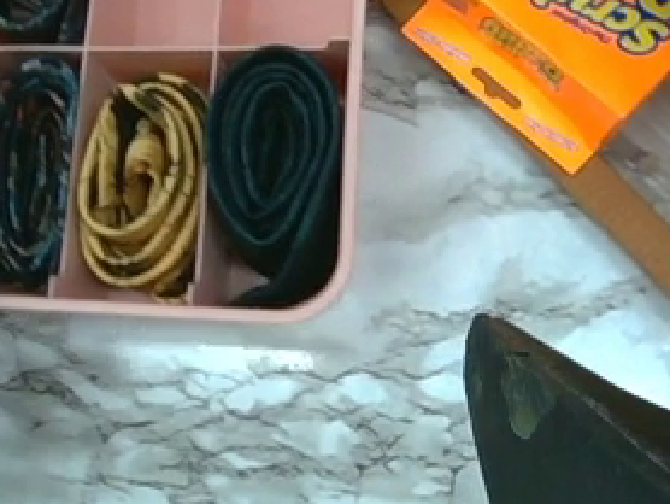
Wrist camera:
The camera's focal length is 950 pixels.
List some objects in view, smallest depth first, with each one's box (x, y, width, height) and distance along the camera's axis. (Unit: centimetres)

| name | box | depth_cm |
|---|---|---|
| dark green rolled tie | [205, 46, 140, 263] | 39.6 |
| yellow rolled tie | [77, 72, 130, 229] | 41.3 |

